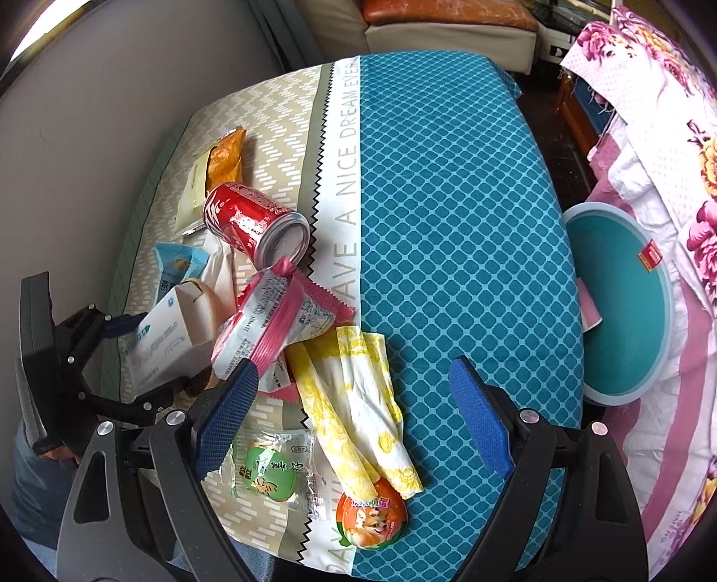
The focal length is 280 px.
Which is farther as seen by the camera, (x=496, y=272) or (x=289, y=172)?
(x=289, y=172)

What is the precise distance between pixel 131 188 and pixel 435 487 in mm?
644

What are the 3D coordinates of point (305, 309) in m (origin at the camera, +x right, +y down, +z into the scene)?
(-0.031, 0.013, 0.172)

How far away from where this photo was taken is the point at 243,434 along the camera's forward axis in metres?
0.20

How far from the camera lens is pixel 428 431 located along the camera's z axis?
173 mm

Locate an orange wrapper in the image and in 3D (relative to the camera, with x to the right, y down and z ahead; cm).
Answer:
(372,519), at (1.3, 16.0, 14.0)

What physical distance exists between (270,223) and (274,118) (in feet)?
0.74

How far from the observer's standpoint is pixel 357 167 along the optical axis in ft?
0.82

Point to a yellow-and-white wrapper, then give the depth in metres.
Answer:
(358, 403), 0.178 metres

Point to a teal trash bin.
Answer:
(622, 305)

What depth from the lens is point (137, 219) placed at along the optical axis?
0.34 m

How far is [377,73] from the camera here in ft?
0.97

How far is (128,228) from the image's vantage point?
13.60 inches

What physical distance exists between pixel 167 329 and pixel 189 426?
0.559 ft

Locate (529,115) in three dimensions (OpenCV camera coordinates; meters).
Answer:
(0.720, -0.711, 0.790)

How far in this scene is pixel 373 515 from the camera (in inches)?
5.61

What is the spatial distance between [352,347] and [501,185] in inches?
7.42

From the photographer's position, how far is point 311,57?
74.5cm

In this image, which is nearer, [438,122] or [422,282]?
[422,282]

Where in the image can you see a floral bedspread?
(664, 116)
